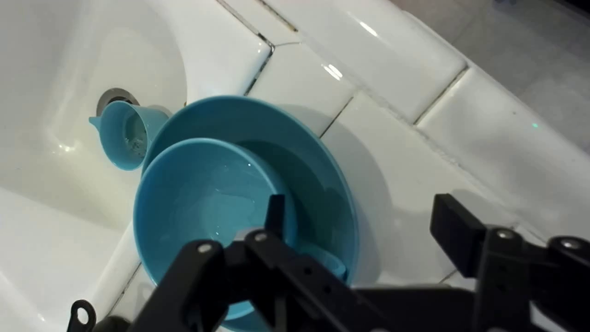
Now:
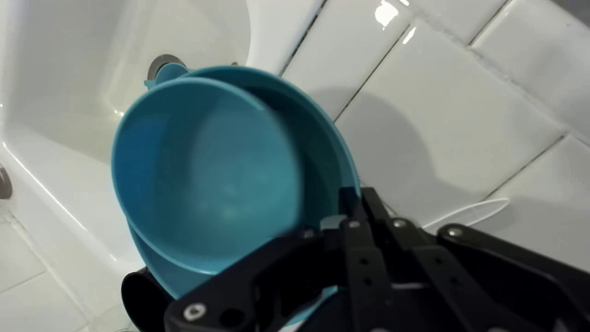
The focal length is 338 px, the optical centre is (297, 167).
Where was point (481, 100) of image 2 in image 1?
[429, 182]
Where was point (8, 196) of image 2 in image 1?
out of view
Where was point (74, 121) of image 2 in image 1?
[11, 158]
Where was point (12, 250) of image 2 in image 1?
out of view
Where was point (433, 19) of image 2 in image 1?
[377, 94]
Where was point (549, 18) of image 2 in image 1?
[494, 104]
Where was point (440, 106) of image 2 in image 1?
[387, 184]
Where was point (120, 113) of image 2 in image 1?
[68, 149]
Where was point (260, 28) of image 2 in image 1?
[196, 88]
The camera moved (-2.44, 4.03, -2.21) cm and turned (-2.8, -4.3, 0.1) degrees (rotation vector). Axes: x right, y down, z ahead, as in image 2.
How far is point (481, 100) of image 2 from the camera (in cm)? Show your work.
Match in image 1: (429, 182)
Lens distortion: small
With the camera's turn undone = (429, 182) rotated by (2.8, 4.3, -0.1) degrees = (459, 165)
Parallax in y = 165 - 100 = 65 px
Pixels from centre = 165 - 167 = -2 px
Depth = (focal length × move down - pixels from centre × move ahead) / parallax = (338 × 4.03 - (-2) × (-2.21)) / 65 = (1362.14 - 4.42) / 65 = 1357.72 / 65 = 20.9 cm
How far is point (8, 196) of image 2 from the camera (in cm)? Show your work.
Match in image 1: out of view, so can't triangulate
Depth ≈ 56.1 cm
